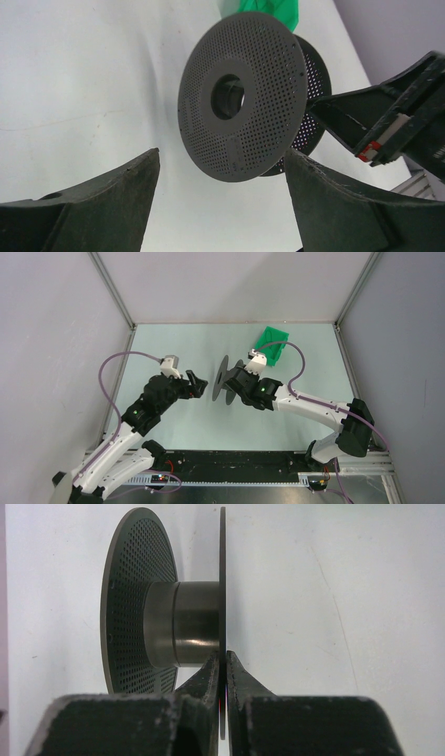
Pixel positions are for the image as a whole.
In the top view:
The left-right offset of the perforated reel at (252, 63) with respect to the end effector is 3.2cm right.
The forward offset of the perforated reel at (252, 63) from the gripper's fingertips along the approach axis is 12.5cm.
